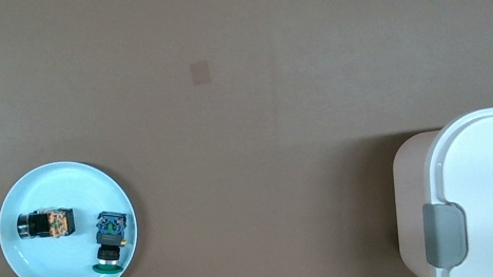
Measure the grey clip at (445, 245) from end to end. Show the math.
Actual span ≈ 6.6 cm
Opposite edges: (443, 205), (447, 270)
Span in pixels = sqrt((447 - 443)^2 + (270 - 205)^2) = 65 px
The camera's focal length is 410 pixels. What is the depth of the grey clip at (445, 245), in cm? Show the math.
Distance from the camera = focal length * actual span / span in pixels = 410 * 6.6 / 65 = 41.6 cm
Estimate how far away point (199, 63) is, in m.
0.544
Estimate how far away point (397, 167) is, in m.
0.528
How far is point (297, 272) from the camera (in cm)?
56.6
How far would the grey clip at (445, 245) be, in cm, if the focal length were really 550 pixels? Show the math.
Distance from the camera = focal length * actual span / span in pixels = 550 * 6.6 / 65 = 55.8 cm
